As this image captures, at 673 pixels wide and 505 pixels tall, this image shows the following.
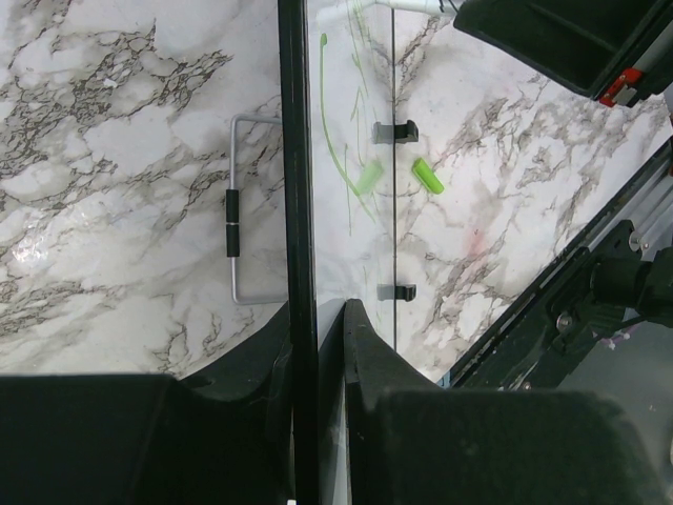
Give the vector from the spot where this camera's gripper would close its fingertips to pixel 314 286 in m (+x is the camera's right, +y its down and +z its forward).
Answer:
(0.000, -0.012, -0.049)

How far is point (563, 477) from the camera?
0.03 metres

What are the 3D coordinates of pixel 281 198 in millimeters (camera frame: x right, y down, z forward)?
(-50, -51, 353)

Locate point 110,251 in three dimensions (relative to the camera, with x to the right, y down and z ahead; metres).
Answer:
(-0.167, -0.004, 0.298)

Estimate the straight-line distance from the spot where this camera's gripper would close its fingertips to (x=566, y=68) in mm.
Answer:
179

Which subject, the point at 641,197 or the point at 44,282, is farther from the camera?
the point at 641,197

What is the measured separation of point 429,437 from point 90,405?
0.03 meters

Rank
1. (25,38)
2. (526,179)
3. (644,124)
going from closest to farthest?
(25,38)
(526,179)
(644,124)

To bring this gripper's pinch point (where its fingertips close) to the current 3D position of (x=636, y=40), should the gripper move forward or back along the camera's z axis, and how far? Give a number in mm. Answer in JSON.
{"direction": "forward", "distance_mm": 35}

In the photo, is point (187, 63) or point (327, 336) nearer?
point (327, 336)

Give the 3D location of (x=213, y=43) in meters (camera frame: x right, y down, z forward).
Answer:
(-0.097, -0.166, 0.317)

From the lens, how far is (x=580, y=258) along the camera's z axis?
1.777ft

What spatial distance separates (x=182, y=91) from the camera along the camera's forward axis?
1.017ft

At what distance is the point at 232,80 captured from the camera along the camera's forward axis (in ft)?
1.07

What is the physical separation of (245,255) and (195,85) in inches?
5.39

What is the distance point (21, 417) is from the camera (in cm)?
3.3

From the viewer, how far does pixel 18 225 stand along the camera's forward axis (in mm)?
272

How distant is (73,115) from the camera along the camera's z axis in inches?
11.05

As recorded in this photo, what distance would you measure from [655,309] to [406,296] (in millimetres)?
302

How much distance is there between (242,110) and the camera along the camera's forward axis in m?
0.33

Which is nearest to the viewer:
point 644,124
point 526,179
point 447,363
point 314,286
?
point 314,286

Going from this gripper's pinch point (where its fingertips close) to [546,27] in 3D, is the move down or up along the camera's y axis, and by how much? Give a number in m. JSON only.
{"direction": "up", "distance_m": 0.134}

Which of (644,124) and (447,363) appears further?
(644,124)

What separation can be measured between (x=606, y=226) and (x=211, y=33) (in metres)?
0.55

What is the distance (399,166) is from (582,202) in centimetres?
29.5

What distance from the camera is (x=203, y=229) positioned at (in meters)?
0.33
